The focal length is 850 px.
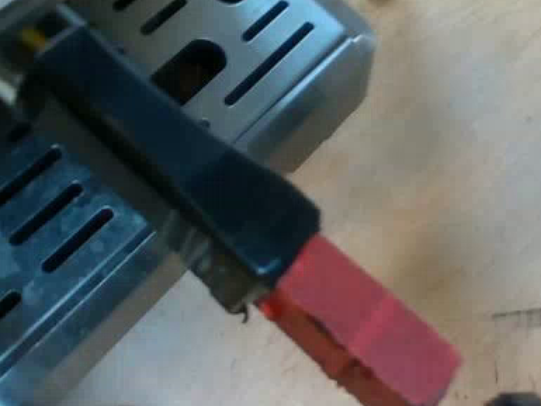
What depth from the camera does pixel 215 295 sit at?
199 millimetres

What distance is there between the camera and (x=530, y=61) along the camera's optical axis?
53.3 centimetres

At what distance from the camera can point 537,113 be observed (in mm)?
514

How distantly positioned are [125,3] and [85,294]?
0.14 meters

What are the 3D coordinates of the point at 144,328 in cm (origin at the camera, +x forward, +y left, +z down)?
(38.1, 5.7, 5.6)

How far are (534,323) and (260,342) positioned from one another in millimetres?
152

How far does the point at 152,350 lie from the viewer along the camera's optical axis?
0.38 metres

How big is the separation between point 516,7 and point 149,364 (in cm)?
33.7

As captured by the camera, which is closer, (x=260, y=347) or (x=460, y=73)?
(x=260, y=347)

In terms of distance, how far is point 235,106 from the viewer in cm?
37.9

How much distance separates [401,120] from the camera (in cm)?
48.1

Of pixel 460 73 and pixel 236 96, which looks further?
pixel 460 73

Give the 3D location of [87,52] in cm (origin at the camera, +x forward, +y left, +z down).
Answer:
(20.0, 4.1, -3.4)

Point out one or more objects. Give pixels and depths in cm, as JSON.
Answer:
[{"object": "worktop", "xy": [517, 128], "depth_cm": 50.4}]

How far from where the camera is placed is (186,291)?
1.297 ft

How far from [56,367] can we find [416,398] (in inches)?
6.74

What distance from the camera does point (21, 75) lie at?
0.20 metres

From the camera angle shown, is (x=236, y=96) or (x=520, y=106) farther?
(x=520, y=106)
